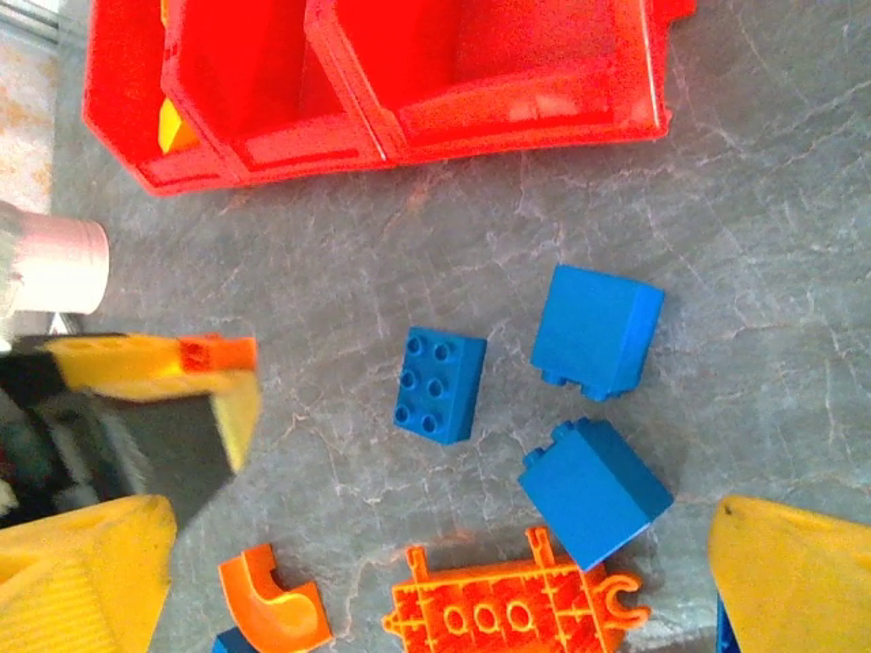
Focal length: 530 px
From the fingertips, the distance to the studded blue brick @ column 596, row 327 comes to eleven centimetres.
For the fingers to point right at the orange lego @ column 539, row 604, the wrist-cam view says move down.
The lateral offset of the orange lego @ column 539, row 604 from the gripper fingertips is four centimetres to the right.
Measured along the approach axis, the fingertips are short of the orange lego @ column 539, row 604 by seven centimetres.
